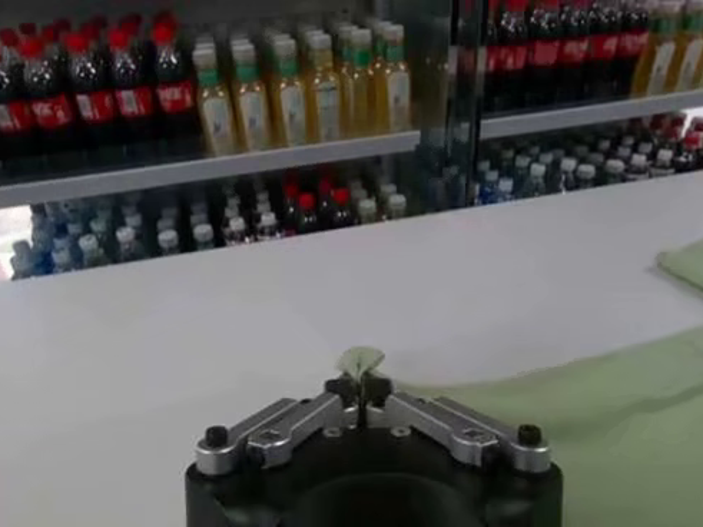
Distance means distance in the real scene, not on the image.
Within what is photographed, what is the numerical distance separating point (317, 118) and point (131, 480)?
796 millimetres

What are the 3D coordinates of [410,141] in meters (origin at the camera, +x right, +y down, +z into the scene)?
(0.120, -0.252, 0.978)

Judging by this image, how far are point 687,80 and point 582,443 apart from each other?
118.9cm

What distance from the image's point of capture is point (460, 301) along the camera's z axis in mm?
366

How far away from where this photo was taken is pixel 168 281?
404 mm

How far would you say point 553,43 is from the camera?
0.993 metres

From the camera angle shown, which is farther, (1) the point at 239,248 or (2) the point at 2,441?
(1) the point at 239,248

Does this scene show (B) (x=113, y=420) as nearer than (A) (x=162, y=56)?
Yes

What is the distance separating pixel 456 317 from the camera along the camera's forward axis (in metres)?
0.351

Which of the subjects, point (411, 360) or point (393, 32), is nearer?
point (411, 360)

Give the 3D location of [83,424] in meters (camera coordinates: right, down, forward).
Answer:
(-0.164, 0.098, 0.278)

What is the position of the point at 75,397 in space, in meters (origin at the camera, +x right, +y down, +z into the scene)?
(-0.180, 0.087, 0.296)

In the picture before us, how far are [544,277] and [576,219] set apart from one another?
11.5 cm

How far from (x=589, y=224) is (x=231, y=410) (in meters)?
0.372

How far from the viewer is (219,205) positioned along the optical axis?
1.096 meters

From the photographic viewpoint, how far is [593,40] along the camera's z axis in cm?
101.4

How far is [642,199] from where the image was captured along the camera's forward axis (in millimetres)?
499

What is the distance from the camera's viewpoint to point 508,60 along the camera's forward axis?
3.222 ft

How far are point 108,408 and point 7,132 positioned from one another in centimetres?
74.3

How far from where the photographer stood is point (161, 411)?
284mm

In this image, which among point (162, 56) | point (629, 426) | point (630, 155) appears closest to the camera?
point (629, 426)

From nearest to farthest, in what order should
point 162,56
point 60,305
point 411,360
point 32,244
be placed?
point 411,360 → point 60,305 → point 162,56 → point 32,244

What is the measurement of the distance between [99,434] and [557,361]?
28.9cm
